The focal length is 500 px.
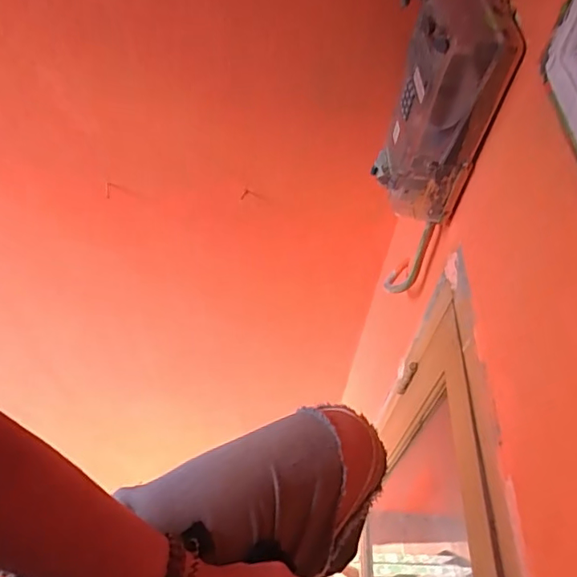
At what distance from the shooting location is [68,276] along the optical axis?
1.082 meters

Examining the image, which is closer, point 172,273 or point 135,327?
point 172,273

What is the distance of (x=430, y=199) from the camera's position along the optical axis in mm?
563

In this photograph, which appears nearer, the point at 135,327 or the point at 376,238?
the point at 376,238

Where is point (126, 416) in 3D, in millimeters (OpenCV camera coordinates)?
(-433, 342, 1354)

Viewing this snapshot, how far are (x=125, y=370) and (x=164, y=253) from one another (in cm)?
41.8

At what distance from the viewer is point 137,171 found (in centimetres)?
84.6

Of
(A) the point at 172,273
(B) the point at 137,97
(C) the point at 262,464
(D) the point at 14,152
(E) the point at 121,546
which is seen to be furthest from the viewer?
(A) the point at 172,273

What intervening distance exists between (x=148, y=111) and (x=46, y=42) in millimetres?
147

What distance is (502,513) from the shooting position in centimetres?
39.0

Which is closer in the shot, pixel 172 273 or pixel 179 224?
pixel 179 224

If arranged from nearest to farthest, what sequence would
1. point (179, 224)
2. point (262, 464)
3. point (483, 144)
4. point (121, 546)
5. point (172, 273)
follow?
point (121, 546), point (262, 464), point (483, 144), point (179, 224), point (172, 273)

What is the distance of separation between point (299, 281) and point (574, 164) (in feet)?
2.560

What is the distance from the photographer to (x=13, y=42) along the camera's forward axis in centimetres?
66.0

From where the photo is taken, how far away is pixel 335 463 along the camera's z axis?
1.423ft

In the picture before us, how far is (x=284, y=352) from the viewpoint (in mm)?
1247

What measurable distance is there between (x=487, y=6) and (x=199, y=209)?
1.928 ft

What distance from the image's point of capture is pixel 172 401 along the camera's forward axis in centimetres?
134.3

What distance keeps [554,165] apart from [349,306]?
2.548 ft

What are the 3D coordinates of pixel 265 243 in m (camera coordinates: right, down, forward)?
(-0.046, -0.090, 1.015)

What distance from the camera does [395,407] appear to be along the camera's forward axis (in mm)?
761

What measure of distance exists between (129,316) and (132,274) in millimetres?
146

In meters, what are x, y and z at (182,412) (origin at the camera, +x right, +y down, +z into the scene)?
(-0.285, 0.334, 1.359)
